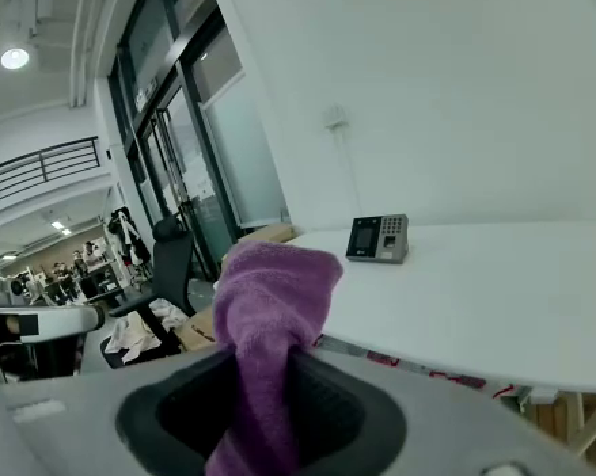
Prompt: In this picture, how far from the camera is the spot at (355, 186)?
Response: 35.9 inches

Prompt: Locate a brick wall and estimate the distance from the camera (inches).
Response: The camera can't see the brick wall from here.

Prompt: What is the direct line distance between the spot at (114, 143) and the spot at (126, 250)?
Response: 82.3 inches

